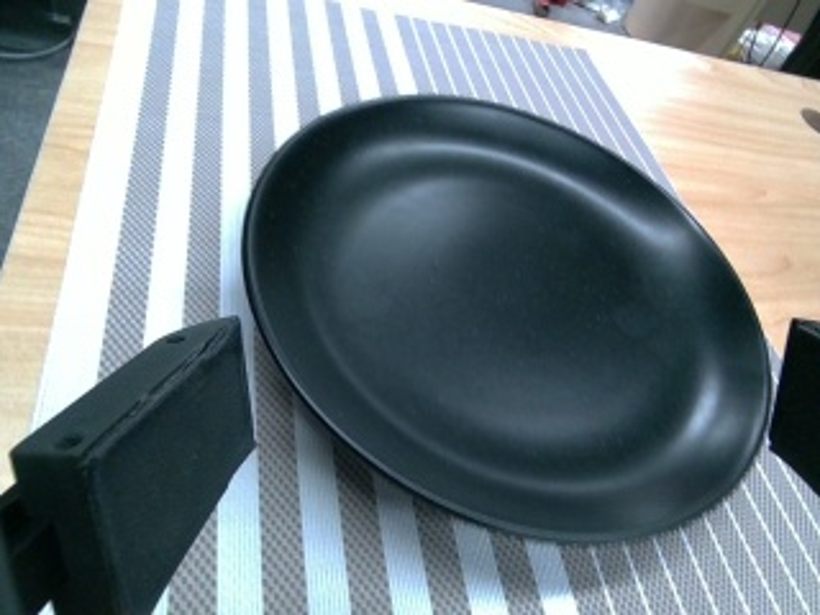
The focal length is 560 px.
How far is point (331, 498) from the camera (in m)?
0.17
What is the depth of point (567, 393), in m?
0.22
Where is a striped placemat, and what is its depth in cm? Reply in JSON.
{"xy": [319, 544], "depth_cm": 15.9}
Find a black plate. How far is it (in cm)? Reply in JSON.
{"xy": [508, 324], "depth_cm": 22.7}
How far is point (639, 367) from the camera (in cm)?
23.1
